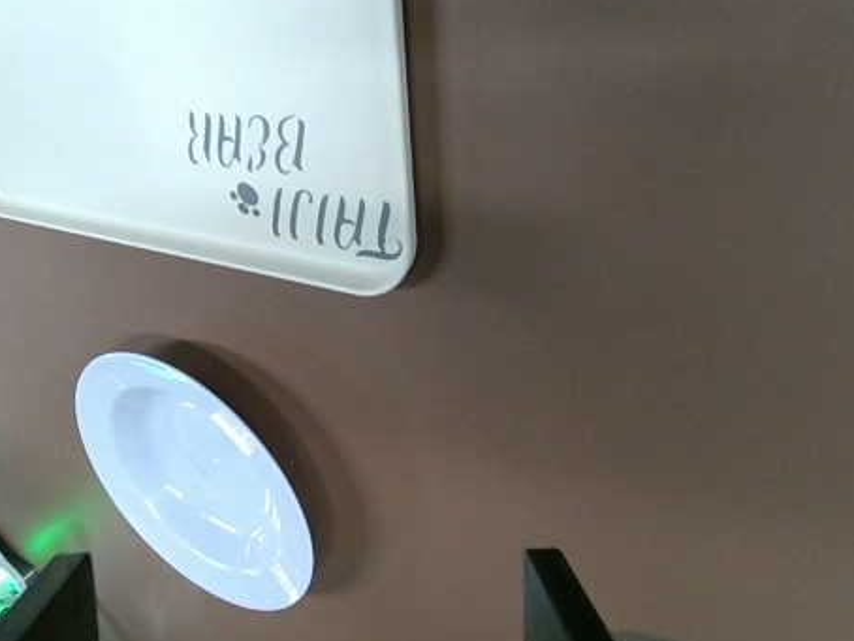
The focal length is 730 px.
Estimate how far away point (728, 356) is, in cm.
28.8
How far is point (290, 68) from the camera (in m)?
0.339
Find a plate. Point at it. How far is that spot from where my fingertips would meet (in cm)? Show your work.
Where the fingertips would meet: pixel (312, 561), depth ≈ 16.4 cm
Plate: pixel (190, 476), depth ≈ 55.0 cm
Ahead = object depth - fingertip depth = 55.0 - 16.4 = 38.6 cm
Right of the fingertips ≈ -11.7 cm
Down from the fingertips ≈ 7.7 cm
Straight-line distance = sqrt(ahead^2 + right^2 + down^2) = sqrt(38.6^2 + (-11.7)^2 + 7.7^2) = 41.1 cm
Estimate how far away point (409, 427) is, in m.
0.408
